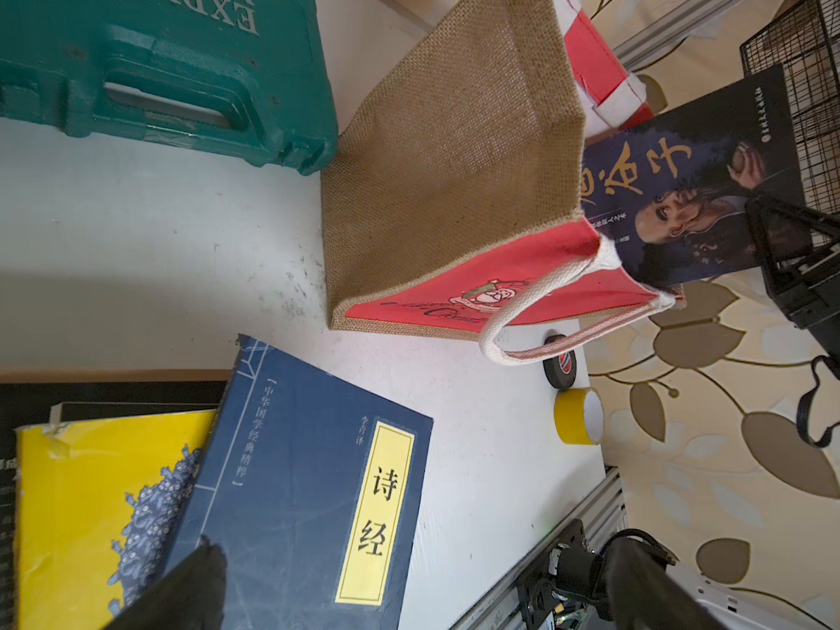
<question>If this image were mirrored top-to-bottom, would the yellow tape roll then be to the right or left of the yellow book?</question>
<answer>right</answer>
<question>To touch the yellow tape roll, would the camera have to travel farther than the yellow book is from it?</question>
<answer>yes</answer>
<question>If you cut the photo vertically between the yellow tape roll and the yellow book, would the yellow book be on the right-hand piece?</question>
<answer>no</answer>
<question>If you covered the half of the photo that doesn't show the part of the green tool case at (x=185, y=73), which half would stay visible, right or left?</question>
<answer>left</answer>
